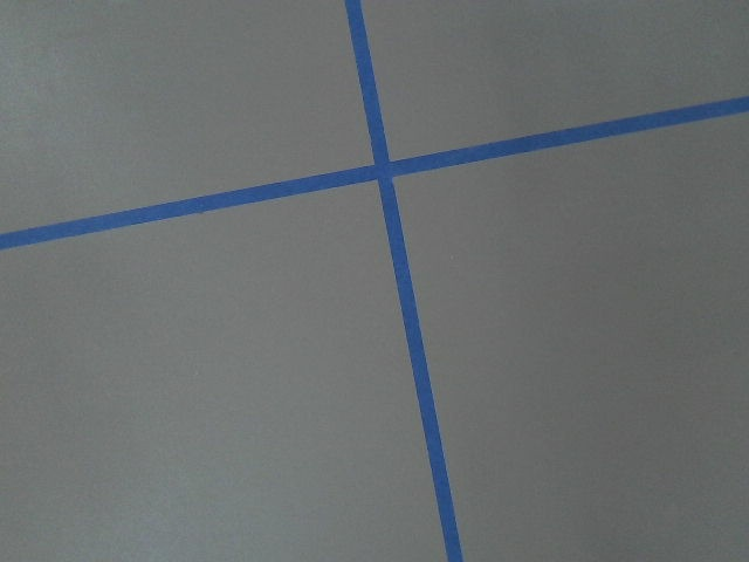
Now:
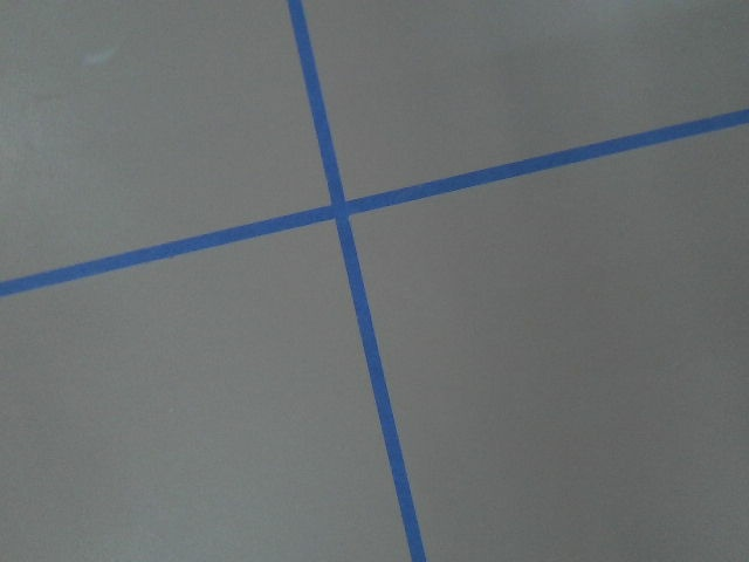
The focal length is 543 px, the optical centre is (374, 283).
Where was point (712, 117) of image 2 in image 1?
out of view
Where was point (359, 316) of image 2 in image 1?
[399, 285]
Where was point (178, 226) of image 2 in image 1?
[209, 181]
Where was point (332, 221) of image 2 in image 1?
[375, 182]
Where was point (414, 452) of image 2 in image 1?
[451, 430]
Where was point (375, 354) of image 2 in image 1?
[414, 325]
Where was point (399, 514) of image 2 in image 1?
[432, 494]
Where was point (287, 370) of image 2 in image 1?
[320, 339]
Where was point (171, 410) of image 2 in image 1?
[196, 376]
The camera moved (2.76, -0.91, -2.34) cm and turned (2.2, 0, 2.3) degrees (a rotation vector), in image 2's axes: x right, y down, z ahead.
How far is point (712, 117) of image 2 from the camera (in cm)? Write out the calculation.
Same point in image 1: out of view, so can't triangulate
Estimated depth ~ 38.8 cm
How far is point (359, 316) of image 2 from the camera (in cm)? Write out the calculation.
Same point in image 1: (399, 285)
Lens distortion: small
With the camera's turn undone = (399, 285) rotated by (-2.2, 0, -2.3) degrees = (399, 305)
Parallax in x = 399 - 359 = 40 px
Pixels from centre = 399 - 374 = 25 px
Depth = (focal length * move right - pixels from centre * move ahead) / parallax = (543 * 2.76 - 25 * (-2.34)) / 40 = (1498.68 - (-58.5)) / 40 = 1557.18 / 40 = 38.9 cm
